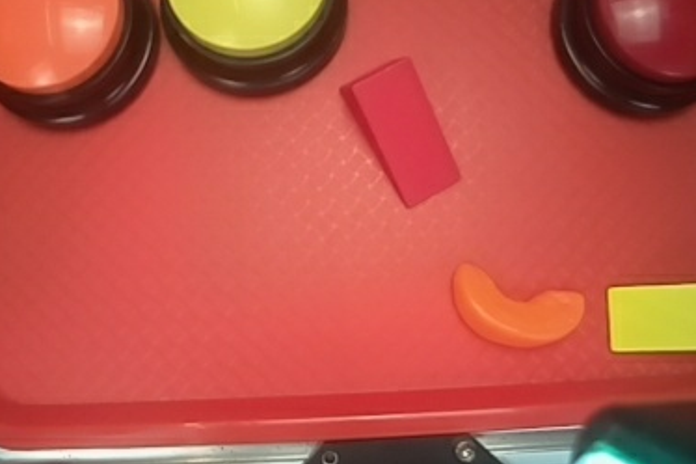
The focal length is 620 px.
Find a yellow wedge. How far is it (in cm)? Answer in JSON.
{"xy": [687, 313], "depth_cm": 28.0}
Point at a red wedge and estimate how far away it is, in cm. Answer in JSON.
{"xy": [404, 131], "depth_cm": 28.2}
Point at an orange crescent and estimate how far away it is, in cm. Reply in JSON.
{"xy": [518, 310], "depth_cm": 28.1}
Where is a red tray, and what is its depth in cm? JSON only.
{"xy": [328, 368], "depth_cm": 28.6}
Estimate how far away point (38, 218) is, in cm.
28.5
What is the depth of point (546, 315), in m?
0.281
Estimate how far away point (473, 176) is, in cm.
29.0
